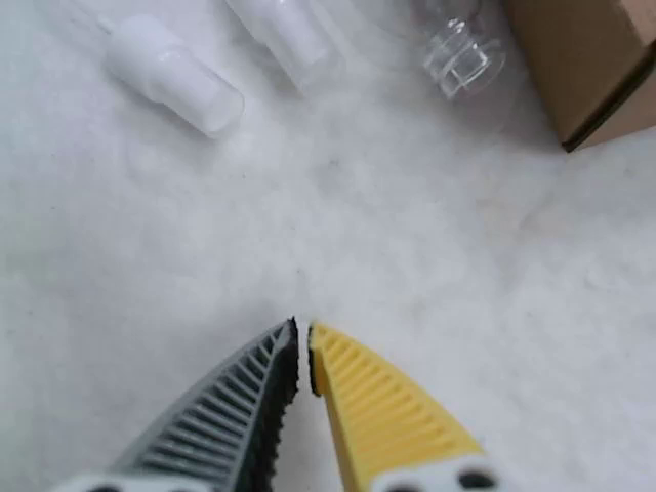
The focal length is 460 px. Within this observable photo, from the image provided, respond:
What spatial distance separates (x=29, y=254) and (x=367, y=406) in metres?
0.131

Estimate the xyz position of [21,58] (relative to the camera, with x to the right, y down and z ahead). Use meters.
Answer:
(-0.115, -0.070, 0.171)

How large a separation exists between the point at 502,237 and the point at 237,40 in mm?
114

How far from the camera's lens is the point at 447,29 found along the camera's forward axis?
0.150m

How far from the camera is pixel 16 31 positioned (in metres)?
0.173

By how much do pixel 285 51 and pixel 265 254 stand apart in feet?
0.224

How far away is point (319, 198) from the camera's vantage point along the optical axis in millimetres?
154

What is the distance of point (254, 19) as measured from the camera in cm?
15.7

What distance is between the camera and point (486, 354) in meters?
0.140

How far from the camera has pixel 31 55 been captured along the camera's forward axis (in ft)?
0.562

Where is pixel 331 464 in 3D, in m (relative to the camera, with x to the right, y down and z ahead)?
(0.001, 0.066, 0.141)

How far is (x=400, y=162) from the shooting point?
152 millimetres

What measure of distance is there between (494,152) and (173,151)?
4.29 inches

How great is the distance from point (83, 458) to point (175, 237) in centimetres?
7.7

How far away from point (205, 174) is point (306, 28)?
0.060 metres

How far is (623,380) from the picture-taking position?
135 mm

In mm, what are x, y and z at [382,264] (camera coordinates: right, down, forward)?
(17, 6, 148)

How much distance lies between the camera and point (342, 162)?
0.508 ft
